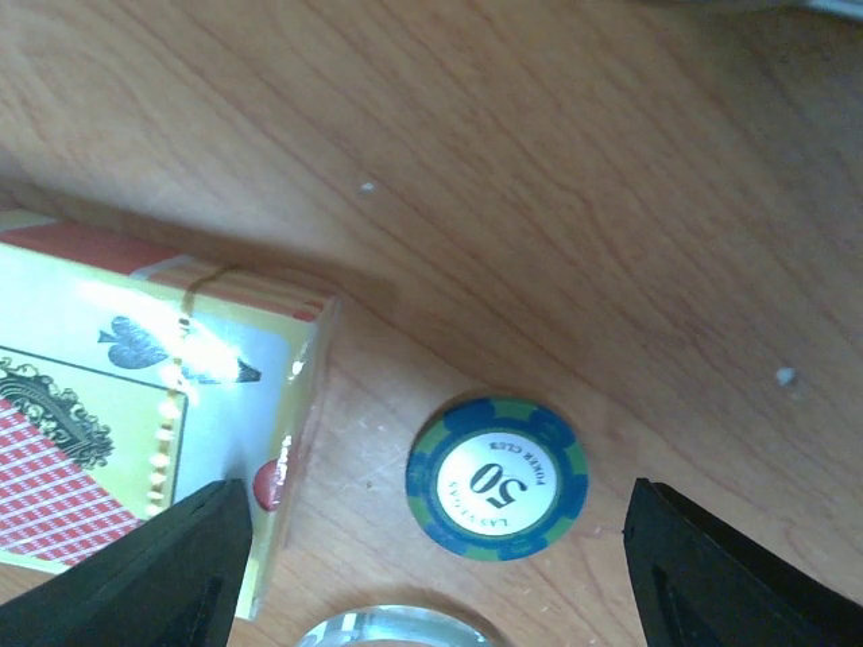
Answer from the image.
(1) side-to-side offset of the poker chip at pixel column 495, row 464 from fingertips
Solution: 1.2 centimetres right.
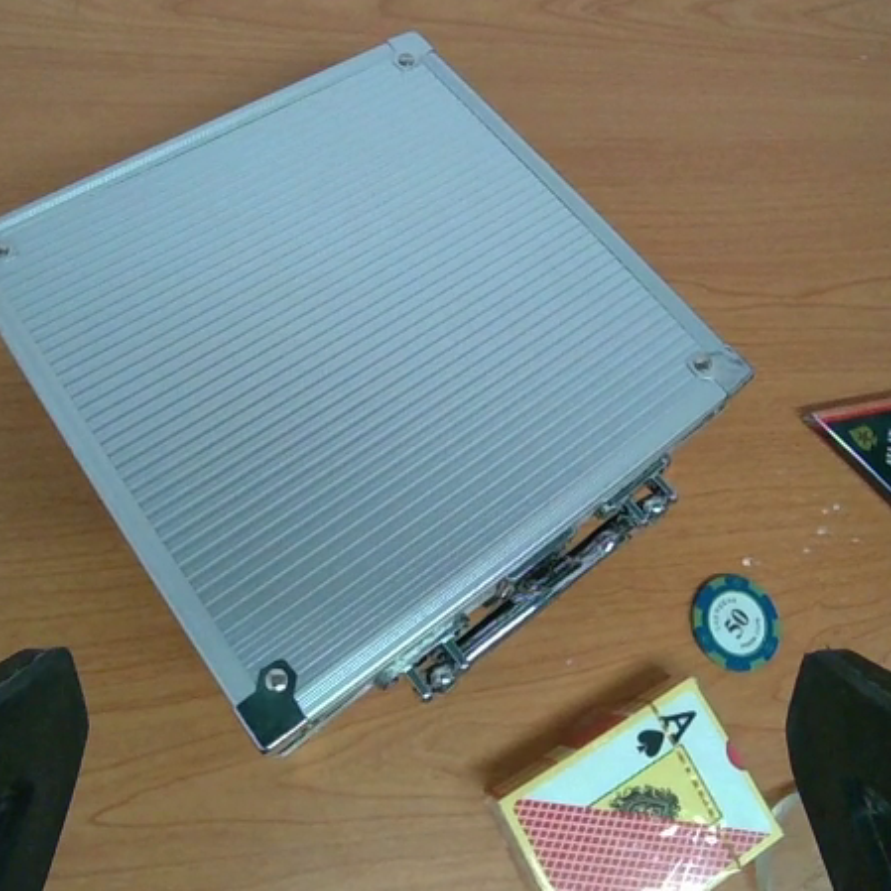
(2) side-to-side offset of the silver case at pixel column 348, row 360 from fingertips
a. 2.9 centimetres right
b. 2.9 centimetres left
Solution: b
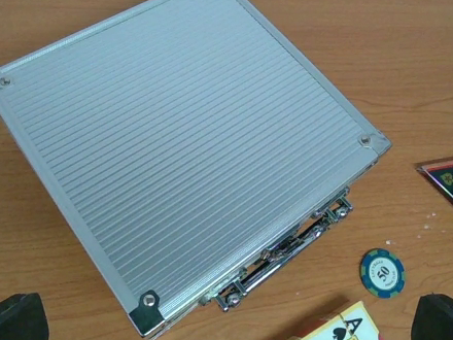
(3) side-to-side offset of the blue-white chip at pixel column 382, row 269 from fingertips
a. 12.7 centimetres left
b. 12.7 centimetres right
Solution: b
